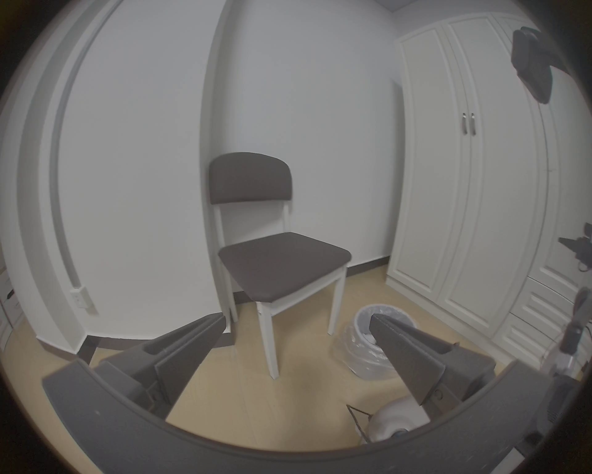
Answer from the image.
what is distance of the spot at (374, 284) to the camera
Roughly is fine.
Around 109 cm.
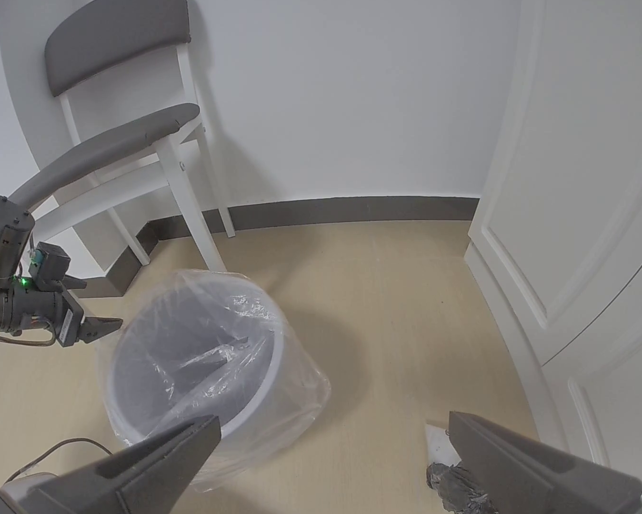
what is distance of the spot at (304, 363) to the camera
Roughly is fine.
Around 26 cm.
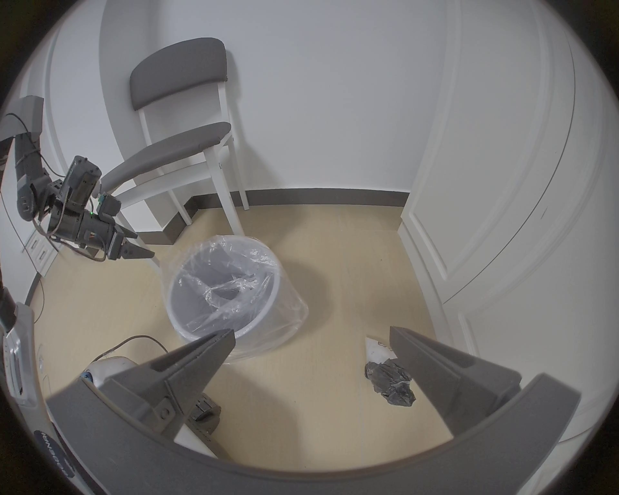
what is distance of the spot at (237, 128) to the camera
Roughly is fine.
Around 57 cm.
